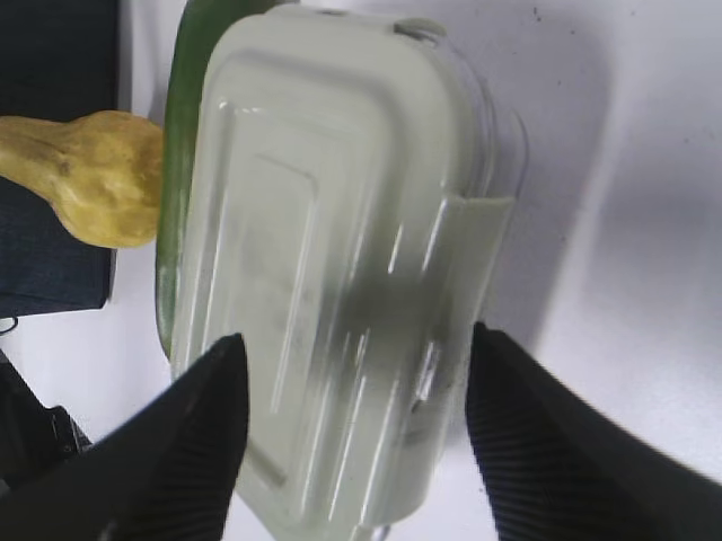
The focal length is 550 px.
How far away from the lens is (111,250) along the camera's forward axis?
37.7 cm

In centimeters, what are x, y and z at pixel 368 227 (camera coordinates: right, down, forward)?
(0.1, -0.5, 12.0)

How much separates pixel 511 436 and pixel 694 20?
0.104m

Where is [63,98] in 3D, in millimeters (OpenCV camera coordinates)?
(-175, -88, 326)

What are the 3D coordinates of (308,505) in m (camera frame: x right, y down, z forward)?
(-0.014, 0.066, 0.143)

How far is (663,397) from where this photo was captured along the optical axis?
137 mm

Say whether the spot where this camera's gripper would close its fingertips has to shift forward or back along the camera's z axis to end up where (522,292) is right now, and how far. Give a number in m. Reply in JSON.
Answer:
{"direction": "forward", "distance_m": 0.041}

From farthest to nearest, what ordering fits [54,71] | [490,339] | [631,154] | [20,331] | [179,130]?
[20,331] > [54,71] > [179,130] > [631,154] > [490,339]

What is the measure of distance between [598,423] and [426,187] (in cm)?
5.3

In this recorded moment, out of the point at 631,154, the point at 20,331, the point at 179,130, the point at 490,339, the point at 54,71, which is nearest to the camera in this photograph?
the point at 490,339

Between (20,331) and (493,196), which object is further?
(20,331)

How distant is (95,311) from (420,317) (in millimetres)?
355

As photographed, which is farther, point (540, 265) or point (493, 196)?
point (540, 265)

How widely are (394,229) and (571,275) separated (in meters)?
0.062

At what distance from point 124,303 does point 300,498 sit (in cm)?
26.7

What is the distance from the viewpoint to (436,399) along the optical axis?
131 mm

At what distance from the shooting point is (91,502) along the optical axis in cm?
6.2

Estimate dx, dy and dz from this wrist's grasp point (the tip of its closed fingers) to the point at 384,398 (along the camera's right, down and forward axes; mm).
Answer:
(6, 8, 5)

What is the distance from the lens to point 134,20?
0.327 metres

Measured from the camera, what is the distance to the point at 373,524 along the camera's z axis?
0.446ft

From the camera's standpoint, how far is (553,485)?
0.076 metres

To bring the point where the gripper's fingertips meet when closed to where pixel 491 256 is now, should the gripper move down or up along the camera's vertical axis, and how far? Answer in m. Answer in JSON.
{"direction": "up", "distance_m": 0.024}

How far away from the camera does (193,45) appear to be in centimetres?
21.1

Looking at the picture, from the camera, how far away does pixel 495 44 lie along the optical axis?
0.164 m

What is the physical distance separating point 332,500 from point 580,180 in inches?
4.13

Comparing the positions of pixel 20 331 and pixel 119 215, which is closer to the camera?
pixel 119 215

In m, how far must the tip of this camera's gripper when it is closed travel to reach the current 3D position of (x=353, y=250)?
0.025
